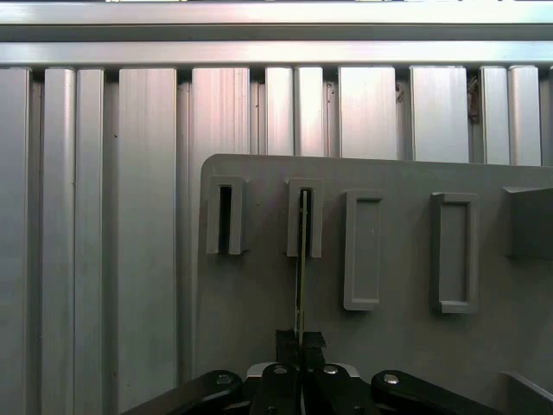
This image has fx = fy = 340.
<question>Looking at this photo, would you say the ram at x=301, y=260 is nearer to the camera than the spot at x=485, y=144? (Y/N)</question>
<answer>Y</answer>
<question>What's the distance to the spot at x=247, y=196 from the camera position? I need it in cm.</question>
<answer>17.3</answer>
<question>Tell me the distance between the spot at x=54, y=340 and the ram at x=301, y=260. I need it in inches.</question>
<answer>5.5</answer>
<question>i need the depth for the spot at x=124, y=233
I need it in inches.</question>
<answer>7.1</answer>
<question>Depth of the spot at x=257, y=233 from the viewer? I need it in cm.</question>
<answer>17.5</answer>
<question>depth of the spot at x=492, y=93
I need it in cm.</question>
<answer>18.7</answer>
